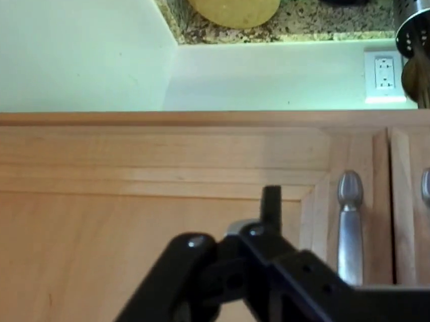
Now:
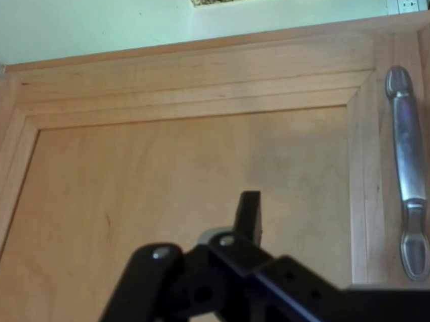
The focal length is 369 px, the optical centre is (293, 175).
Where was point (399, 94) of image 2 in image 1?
[346, 207]
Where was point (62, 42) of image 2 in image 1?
[33, 85]
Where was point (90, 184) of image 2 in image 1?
[37, 256]
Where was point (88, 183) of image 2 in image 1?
[35, 255]
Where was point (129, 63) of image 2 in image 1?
[93, 132]
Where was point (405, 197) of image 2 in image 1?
hidden
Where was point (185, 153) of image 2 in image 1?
[138, 233]
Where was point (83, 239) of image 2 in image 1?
[21, 317]
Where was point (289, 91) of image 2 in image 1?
[247, 181]
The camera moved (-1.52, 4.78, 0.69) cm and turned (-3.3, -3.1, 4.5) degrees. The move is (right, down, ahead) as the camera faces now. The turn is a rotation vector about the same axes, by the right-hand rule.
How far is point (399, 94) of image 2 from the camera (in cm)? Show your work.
Same point in image 1: (346, 207)
Lens distortion: small
Corrected for the turn = (346, 207) rotated by (3.3, 3.1, -4.5) degrees = (368, 181)
Disparity in y = 181 − 94 = 87 px
Pixels from centre = 181 − 175 = 6 px
Depth = (focal length × move down − pixels from centre × move ahead) ÷ disparity = (369 × 4.78 − 6 × 0.69) ÷ 87 = (1763.82 − 4.14) ÷ 87 = 1759.68 ÷ 87 = 20.2 cm
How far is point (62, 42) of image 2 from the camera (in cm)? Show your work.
Same point in image 1: (33, 85)
Lens distortion: small
Corrected for the turn = (33, 85) rotated by (3.3, 3.1, -4.5) degrees = (52, 85)
Disparity in y = 85 − 42 = 43 px
Pixels from centre = 85 − 175 = -90 px
Depth = (focal length × move down − pixels from centre × move ahead) ÷ disparity = (369 × 4.78 − (-90) × 0.69) ÷ 43 = (1763.82 − (-62.1)) ÷ 43 = 1825.92 ÷ 43 = 42.5 cm
